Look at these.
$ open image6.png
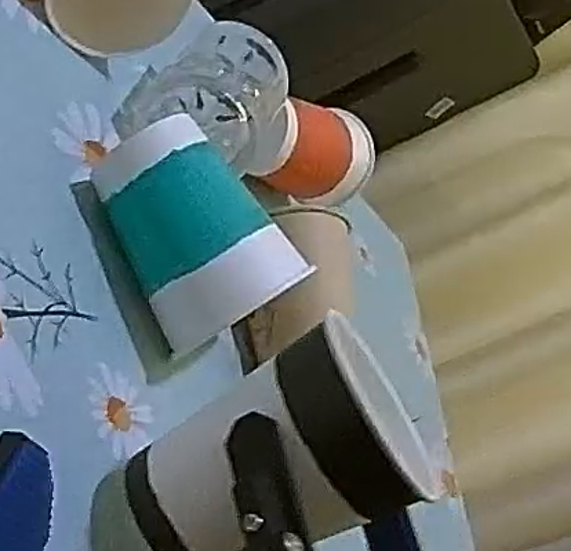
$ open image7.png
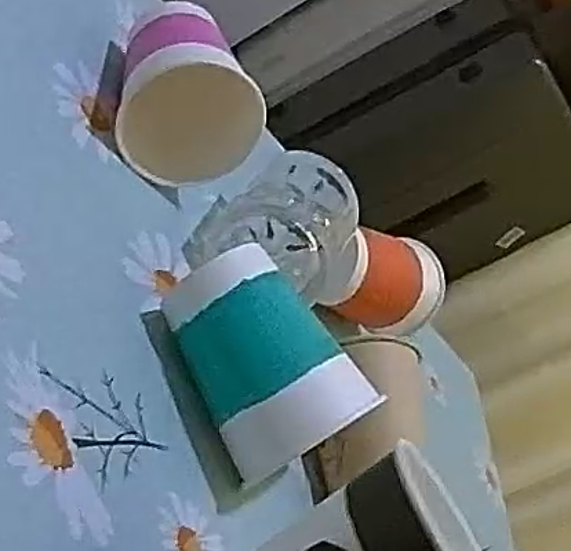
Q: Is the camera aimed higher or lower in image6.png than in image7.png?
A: Lower
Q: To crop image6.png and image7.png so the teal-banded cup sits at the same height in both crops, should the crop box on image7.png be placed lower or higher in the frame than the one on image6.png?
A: Lower
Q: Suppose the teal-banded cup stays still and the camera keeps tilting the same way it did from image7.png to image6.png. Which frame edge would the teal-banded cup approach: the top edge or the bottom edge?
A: The top edge
